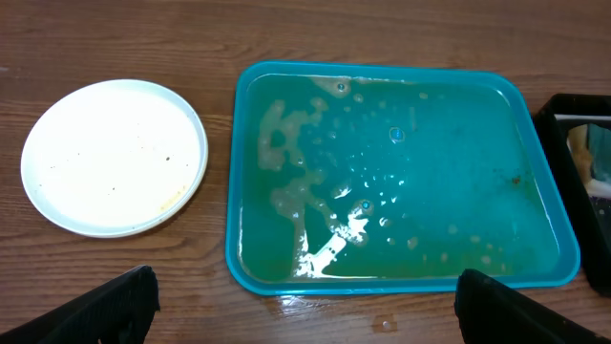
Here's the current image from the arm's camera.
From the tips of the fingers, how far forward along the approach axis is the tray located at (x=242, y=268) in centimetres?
17.9
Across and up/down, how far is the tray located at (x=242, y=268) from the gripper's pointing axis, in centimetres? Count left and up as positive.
(6.8, -16.2)
